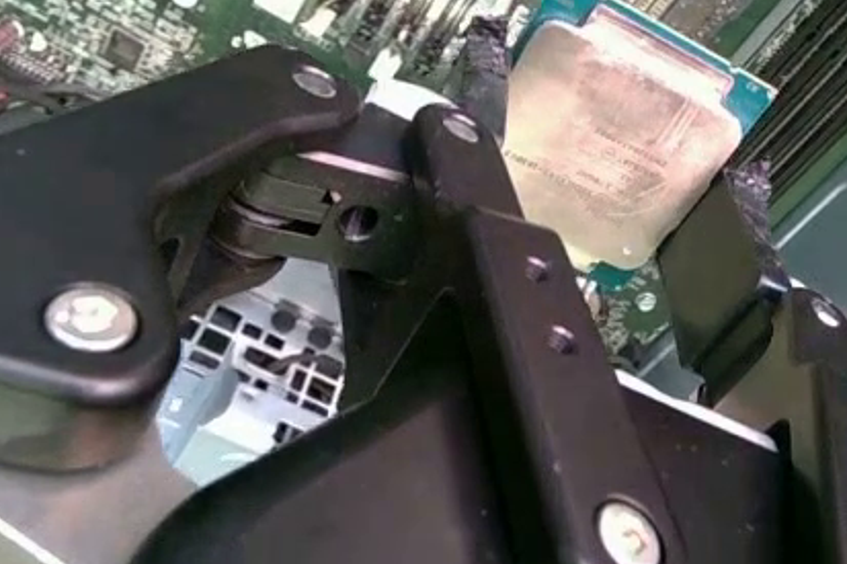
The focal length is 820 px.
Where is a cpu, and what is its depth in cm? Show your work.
Pixel: (622, 124)
Edge pixels: (511, 74), (703, 188)
Span in the image = √((703 − 511)² + (188 − 74)²) = 223 px
Real span ≈ 4.1 cm
Depth = focal length × real span ÷ span in the image = 820 × 4.1 ÷ 223 = 15.1 cm
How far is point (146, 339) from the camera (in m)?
0.061
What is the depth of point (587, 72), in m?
0.137
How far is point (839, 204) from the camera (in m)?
0.273
